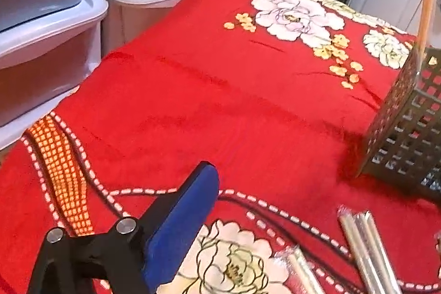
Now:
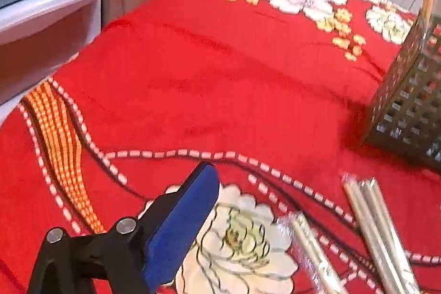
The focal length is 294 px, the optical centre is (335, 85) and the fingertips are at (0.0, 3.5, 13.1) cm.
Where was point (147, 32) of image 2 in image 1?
[144, 65]
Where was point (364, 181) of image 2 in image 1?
[359, 214]
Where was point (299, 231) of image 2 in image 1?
[296, 264]
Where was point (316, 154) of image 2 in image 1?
[312, 189]
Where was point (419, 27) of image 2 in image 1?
[413, 61]
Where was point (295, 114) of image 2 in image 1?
[292, 149]
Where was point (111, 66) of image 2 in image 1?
[110, 101]
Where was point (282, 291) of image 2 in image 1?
out of view
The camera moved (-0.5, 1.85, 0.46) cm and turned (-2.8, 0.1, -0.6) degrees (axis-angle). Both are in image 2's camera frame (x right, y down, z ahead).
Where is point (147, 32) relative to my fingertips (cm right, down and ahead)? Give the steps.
In image 1: (144, 65)
Lens distortion: too large to triangulate
Depth by eye ~ 25.2 cm
Right of the camera ~ -19.1 cm
Down from the camera ~ -5.5 cm
Offset = (right, down, depth) - fingertips = (-19.1, -5.5, 25.2) - (0.0, 3.5, 13.1) = (-19.1, -9.0, 12.1) cm
Would closing now pinch that exact spot? no
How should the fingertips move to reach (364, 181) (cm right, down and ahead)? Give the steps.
In image 1: (359, 214)
Lens distortion: too large to triangulate
Depth by eye ~ 22.8 cm
Right of the camera ~ 2.4 cm
Down from the camera ~ 7.7 cm
Offset = (right, down, depth) - fingertips = (2.4, 7.7, 22.8) - (0.0, 3.5, 13.1) = (2.4, 4.2, 9.7) cm
Would closing now pinch that exact spot? no
